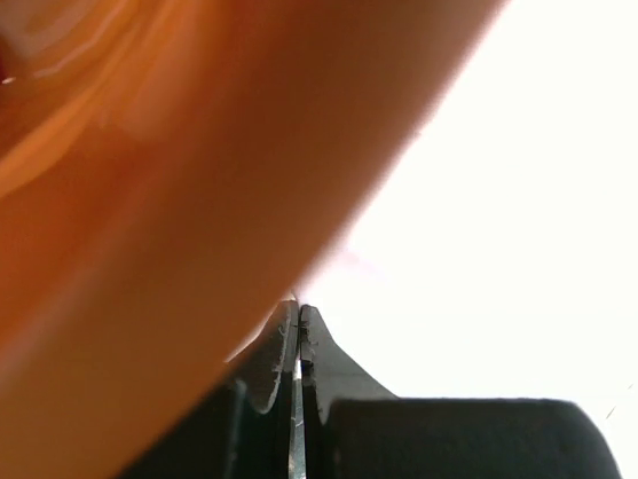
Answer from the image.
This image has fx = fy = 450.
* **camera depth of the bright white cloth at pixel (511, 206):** 25.0 cm.
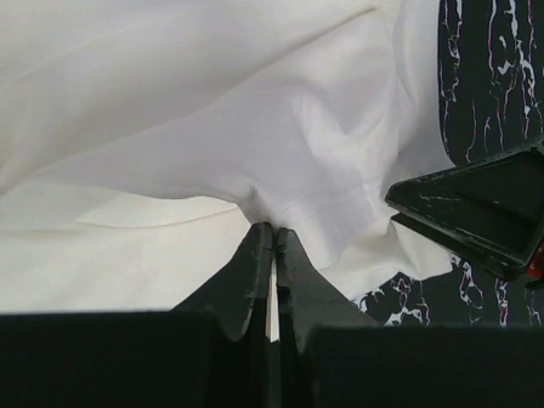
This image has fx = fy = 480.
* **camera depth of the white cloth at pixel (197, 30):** 21.3 cm.
